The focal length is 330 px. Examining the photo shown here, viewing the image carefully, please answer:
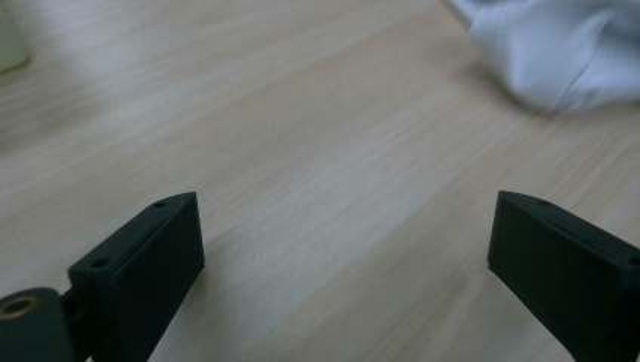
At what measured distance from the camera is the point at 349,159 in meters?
0.13

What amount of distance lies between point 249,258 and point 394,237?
5.0cm

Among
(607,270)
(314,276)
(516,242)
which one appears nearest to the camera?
(607,270)

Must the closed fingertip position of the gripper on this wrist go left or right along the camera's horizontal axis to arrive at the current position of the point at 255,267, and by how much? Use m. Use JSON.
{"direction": "left", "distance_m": 0.031}

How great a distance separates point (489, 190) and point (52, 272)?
0.506ft

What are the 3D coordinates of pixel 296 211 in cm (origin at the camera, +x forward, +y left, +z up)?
(11.7, 0.8, -1.1)

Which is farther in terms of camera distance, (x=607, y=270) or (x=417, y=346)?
(x=417, y=346)

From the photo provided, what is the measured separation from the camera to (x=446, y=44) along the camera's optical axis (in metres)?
0.17

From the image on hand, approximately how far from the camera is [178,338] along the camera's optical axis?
3.74 inches

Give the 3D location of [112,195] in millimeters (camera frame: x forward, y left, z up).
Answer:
(115, 73, -5)

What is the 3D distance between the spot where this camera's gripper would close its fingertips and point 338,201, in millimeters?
8

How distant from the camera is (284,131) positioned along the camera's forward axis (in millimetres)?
134

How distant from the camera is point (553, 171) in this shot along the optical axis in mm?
135

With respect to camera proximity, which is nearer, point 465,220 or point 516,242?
point 516,242

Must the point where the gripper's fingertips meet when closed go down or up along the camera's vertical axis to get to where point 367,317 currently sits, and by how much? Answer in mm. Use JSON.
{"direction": "down", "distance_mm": 35}

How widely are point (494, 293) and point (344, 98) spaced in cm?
9.5

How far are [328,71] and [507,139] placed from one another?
0.09 metres

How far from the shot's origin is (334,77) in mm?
152

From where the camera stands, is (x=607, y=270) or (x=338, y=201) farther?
(x=338, y=201)

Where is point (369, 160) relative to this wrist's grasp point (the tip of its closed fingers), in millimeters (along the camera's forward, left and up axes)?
(17, -10, 16)

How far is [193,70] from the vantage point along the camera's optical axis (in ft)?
0.48

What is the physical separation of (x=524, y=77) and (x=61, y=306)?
182mm

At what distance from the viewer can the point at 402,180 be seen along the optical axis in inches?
5.00

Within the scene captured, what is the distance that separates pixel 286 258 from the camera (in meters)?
0.11

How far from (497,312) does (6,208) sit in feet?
0.55

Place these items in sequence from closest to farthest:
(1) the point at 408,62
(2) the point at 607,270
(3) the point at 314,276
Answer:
(2) the point at 607,270 < (3) the point at 314,276 < (1) the point at 408,62

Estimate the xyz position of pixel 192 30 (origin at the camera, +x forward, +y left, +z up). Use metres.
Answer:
(0.160, 0.063, 0.074)
